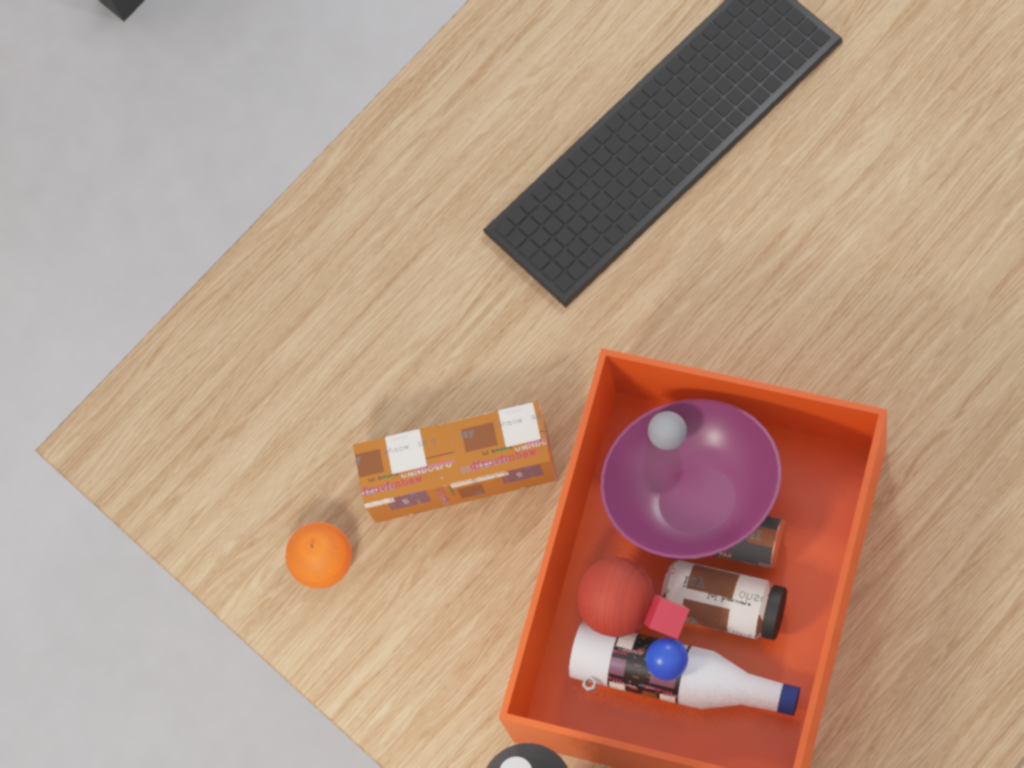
* **estimated depth of the ball at x=667, y=659:** 8.6 ft.
* **the block at x=666, y=616 z-depth:** 8.6 ft.
* **real distance the bowl at x=692, y=481 to the ball at x=667, y=659:** 0.7 ft.
* **camera depth of the bowl at x=692, y=481:** 8.9 ft.
